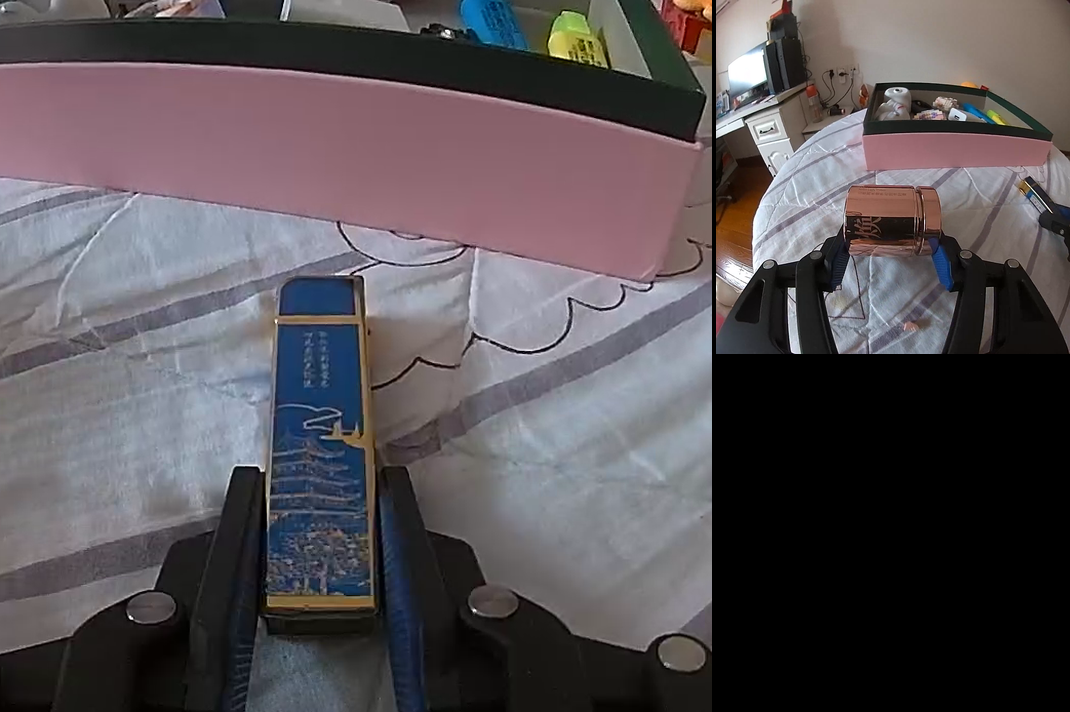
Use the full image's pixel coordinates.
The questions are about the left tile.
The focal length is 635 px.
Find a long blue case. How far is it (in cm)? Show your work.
Position in the image: (323, 448)
Endpoints: (269, 450), (374, 450)
Size in the image = 374 - 269 = 105 px
Physical size ≈ 1.8 cm
Depth = focal length × physical size / size in the image = 635 × 1.8 / 105 = 10.9 cm
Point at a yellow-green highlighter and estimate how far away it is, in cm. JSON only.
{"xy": [579, 35], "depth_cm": 23.9}
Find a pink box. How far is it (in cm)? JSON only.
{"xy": [287, 151], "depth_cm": 16.3}
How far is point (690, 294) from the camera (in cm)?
15.1
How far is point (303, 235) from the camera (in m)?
0.171
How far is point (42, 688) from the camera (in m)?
0.064
